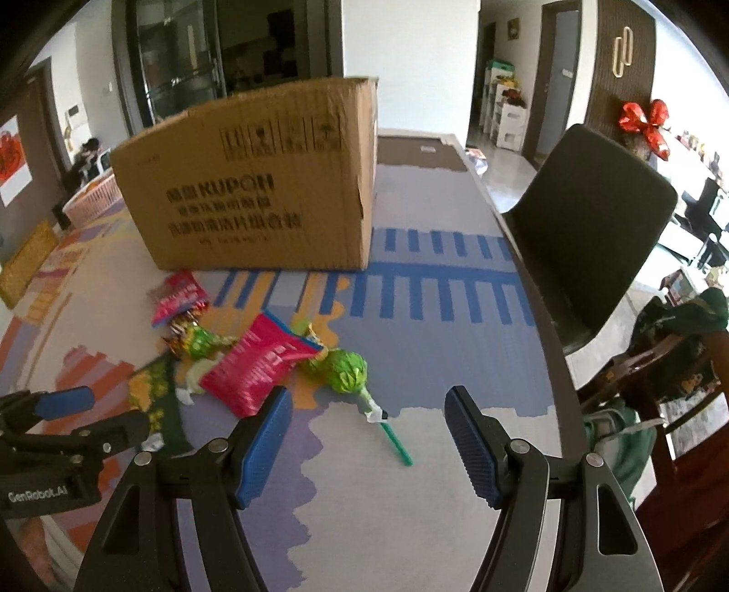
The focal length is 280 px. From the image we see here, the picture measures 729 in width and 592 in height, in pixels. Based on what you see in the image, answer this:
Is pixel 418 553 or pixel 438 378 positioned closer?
pixel 418 553

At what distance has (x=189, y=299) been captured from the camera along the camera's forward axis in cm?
20.0

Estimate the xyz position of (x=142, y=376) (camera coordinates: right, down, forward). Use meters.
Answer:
(-0.176, 0.049, 0.163)

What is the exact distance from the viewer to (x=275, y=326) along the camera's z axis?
0.182m

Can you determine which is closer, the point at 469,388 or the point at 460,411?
the point at 460,411

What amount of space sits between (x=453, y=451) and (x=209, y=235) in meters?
0.246

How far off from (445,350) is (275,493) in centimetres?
14.4

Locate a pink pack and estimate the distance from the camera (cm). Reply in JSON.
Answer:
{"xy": [255, 369], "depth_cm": 14.7}

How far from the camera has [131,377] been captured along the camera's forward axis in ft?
0.540

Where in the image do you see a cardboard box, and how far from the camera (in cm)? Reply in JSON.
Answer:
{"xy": [255, 191], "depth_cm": 17.4}

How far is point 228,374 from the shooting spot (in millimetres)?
148

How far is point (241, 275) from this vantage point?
0.790 ft

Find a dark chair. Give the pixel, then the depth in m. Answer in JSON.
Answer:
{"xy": [592, 228], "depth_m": 0.423}

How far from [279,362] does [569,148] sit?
2.439 ft

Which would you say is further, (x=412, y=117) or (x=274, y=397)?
(x=412, y=117)

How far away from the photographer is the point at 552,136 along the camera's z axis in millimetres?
2176

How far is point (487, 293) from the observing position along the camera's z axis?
221 millimetres

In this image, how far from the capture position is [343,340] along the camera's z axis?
7.71 inches

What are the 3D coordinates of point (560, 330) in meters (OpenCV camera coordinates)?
(0.385, 0.034, 0.470)

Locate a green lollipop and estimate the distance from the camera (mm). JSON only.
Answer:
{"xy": [346, 371], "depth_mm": 155}

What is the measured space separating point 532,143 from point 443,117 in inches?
93.33
